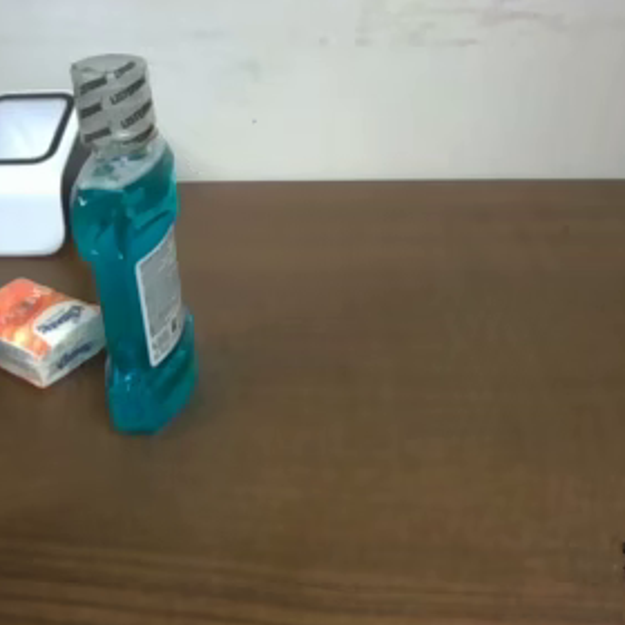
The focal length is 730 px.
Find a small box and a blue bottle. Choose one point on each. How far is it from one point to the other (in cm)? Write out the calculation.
Small box: pixel (39, 327), depth ≈ 39.6 cm
Blue bottle: pixel (128, 199), depth ≈ 29.7 cm
Offset across the image ≈ 9.2 cm
Depth offset = 39.6 - 29.7 = 9.9 cm
Distance = √(offset across the image² + depth offset²) = √(9.2² + 9.9²) = 13.5 cm
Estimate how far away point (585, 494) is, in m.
0.31
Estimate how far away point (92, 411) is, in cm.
37.8
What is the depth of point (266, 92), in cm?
60.4
